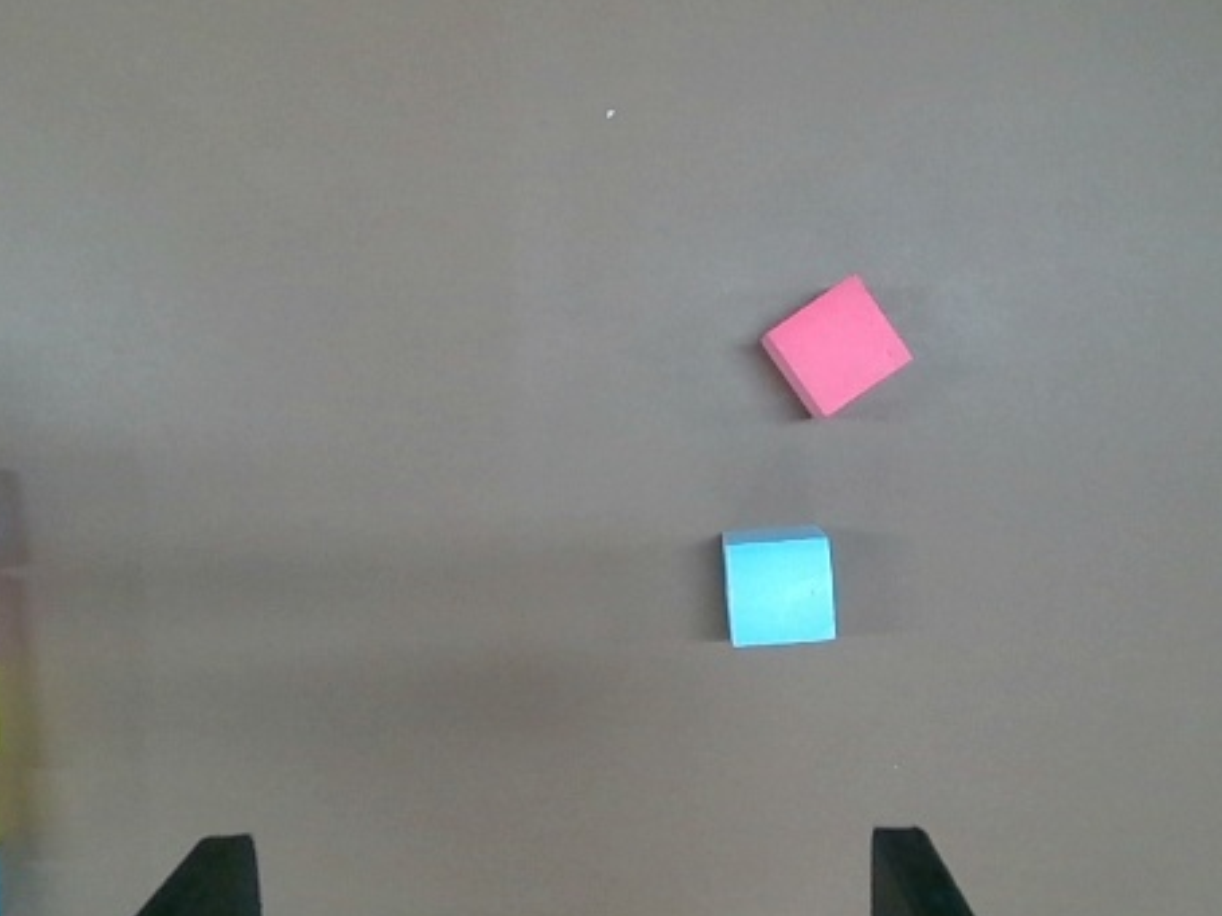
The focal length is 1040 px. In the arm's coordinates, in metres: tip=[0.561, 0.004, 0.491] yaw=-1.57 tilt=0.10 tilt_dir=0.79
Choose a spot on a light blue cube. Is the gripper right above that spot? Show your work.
Light blue cube: pixel (780, 600)
Spot straight below the gripper: (665, 528)
Offset right in the image ≈ 0.068 m
Offset up in the image ≈ -0.036 m
Image right, in the arm's axes = (cos(yaw), sin(yaw)) = (cos(-1.57), sin(-1.57)) = (0.001, -1.000)
Image up, in the arm's axes = (-sin(yaw), cos(yaw)) = (1.000, 0.001)
Move = offset right × image right + offset up × image up = 0.068 × (0.001, -1.000) + (-0.036) × (1.000, 0.001) = (-0.036, -0.068) m
New position = tip + move = (0.561, 0.004) + (-0.036, -0.068) = (0.525, -0.064) m
Length of the move = √((-0.036)² + (-0.068)²) = 0.077 m
Lined up (within 0.02 m)? 0.077 ≥ 0.02, so no
